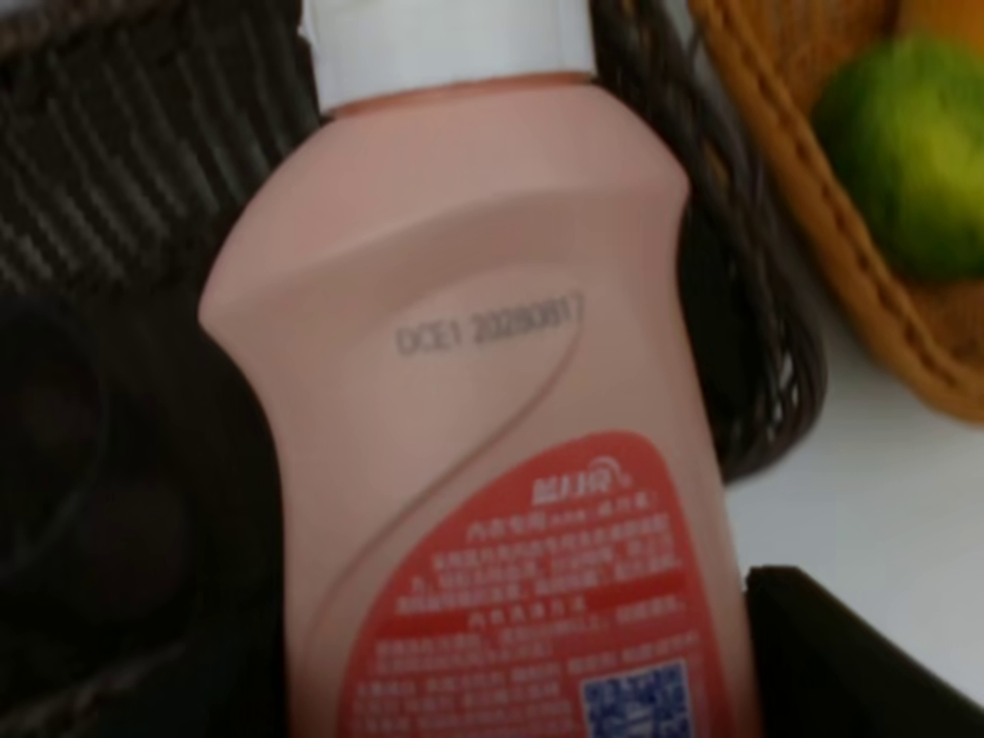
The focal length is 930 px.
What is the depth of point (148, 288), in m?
0.338
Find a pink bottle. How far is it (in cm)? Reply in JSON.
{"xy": [442, 295], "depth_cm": 8.4}
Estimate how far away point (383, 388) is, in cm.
8.7
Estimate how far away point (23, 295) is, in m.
0.336
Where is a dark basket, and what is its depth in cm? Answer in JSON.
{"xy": [151, 114], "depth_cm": 29.9}
